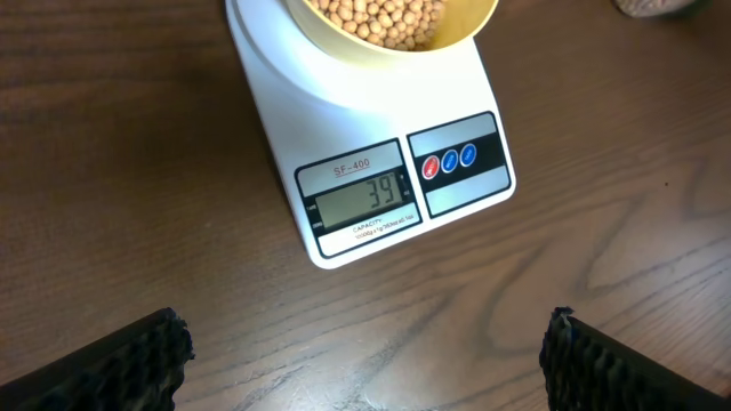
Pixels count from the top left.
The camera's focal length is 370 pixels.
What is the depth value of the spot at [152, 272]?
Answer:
Roughly 20.2 centimetres
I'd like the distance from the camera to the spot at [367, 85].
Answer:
Roughly 21.1 centimetres
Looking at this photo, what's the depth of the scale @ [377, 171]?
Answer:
Roughly 22.4 centimetres
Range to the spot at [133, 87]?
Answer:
Roughly 20.9 centimetres
